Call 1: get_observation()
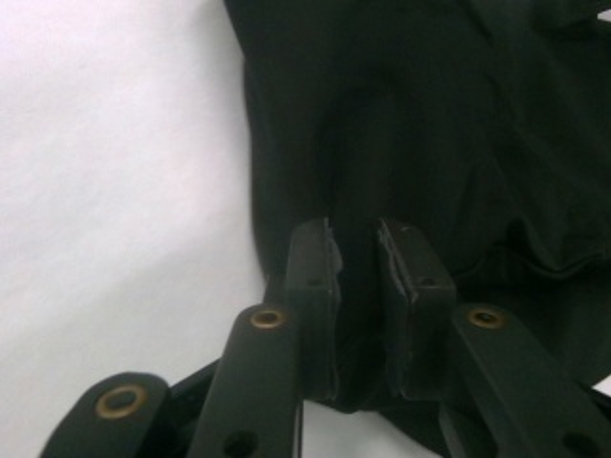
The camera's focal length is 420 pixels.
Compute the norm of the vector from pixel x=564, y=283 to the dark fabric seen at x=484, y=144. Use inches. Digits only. 2.8
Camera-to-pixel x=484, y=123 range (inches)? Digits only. 7.7
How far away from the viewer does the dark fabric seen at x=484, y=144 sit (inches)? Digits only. 7.6
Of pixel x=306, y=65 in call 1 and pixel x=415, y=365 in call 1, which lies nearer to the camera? pixel x=415, y=365 in call 1
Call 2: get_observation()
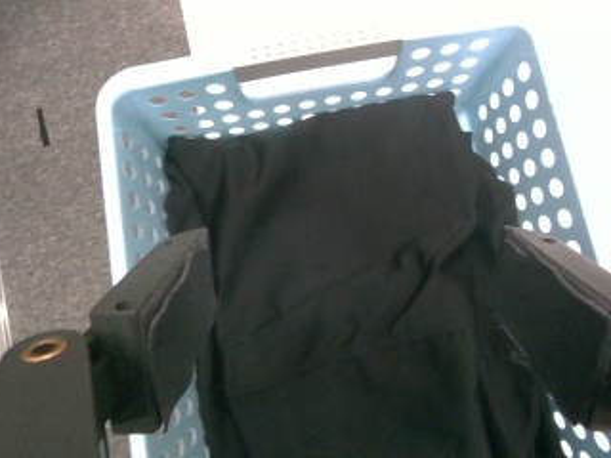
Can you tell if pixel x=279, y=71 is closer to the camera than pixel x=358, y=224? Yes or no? Yes.
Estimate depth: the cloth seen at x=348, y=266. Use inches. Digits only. 9.3
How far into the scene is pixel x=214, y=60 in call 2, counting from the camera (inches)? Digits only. 7.5
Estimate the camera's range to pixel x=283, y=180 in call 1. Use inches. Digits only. 5.4
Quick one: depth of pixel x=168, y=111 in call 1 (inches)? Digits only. 5.8
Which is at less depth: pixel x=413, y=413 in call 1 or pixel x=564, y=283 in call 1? pixel x=413, y=413 in call 1
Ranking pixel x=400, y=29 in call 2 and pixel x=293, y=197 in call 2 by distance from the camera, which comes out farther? pixel x=293, y=197 in call 2
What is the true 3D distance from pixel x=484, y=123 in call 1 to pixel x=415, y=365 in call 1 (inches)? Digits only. 6.1
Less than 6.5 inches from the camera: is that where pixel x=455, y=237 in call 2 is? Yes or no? No.
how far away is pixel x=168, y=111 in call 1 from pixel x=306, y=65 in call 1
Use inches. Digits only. 2.4
